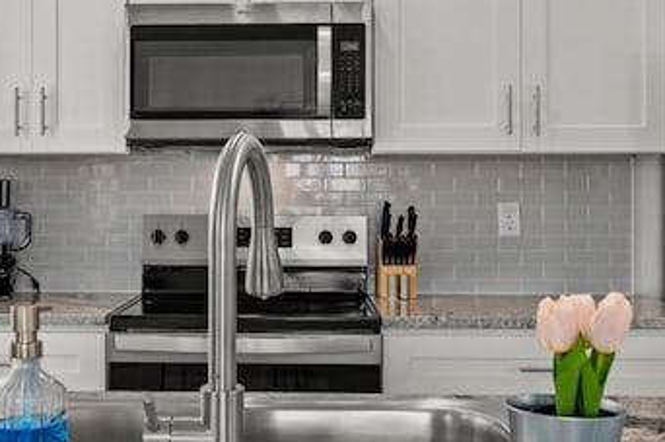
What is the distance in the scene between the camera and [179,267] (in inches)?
136

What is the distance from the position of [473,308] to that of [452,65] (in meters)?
0.78

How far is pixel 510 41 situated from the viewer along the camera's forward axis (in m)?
3.36

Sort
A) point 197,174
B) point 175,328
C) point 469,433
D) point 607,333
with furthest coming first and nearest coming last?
point 197,174 → point 175,328 → point 469,433 → point 607,333

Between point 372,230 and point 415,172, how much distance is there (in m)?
0.26

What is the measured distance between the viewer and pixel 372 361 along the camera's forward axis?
300 centimetres

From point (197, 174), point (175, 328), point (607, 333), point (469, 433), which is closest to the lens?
point (607, 333)

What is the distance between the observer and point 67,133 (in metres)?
3.36

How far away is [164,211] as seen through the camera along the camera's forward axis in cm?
373

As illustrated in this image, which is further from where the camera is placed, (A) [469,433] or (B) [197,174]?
(B) [197,174]

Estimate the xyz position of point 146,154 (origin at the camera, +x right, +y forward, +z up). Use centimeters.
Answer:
(-67, 368, 24)

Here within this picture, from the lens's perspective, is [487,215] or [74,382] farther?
[487,215]

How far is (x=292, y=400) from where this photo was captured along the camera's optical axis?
1.61 metres

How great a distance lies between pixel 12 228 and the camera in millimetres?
3634

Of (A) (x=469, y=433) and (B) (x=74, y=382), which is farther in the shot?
(B) (x=74, y=382)

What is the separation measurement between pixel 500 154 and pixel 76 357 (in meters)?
1.55

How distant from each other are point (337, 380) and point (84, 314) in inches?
30.5

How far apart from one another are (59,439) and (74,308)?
2.17 metres

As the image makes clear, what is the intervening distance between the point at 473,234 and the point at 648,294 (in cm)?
65

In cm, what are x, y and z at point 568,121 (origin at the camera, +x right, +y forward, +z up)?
(76, 338, 32)

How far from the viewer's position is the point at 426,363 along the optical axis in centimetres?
306

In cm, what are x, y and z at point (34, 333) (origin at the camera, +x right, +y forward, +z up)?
(-31, 107, -12)

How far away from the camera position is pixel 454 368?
307 centimetres
